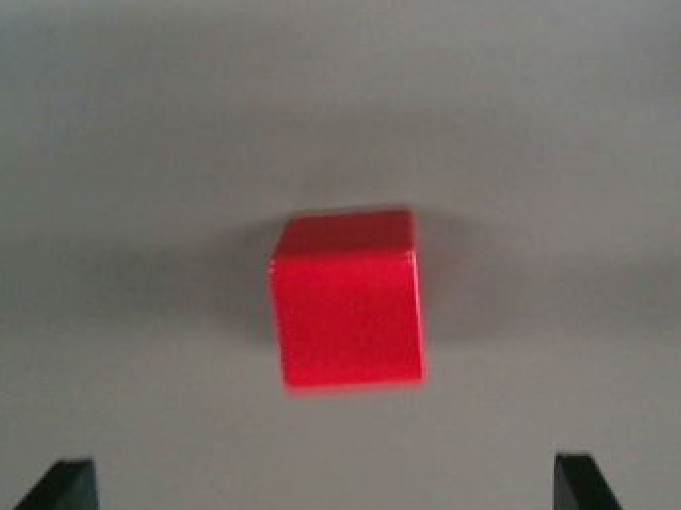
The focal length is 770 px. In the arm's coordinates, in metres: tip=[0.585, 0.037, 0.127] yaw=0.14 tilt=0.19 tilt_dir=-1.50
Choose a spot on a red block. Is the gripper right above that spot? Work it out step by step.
Red block: at (343, 269)
Spot straight below the gripper: (350, 290)
Error right in the image ≈ -0.002 m
Error up in the image ≈ 0.007 m
Image right, in the arm's axes = (cos(yaw), sin(yaw)) = (cos(0.14), sin(0.14)) = (0.990, 0.140)
Image up, in the arm's axes = (-sin(yaw), cos(yaw)) = (-0.140, 0.990)
Move = error right * image right + error up * image up = -0.002 * (0.990, 0.140) + 0.007 * (-0.140, 0.990) = (-0.003, 0.007) m
Target = tip + move = (0.585, 0.037) + (-0.003, 0.007) = (0.582, 0.044) m
Distance to move = sqrt((-0.003)^2 + 0.007^2) = 0.008 m
Lined up (within 0.02 m)? 0.008 < 0.02, so yes
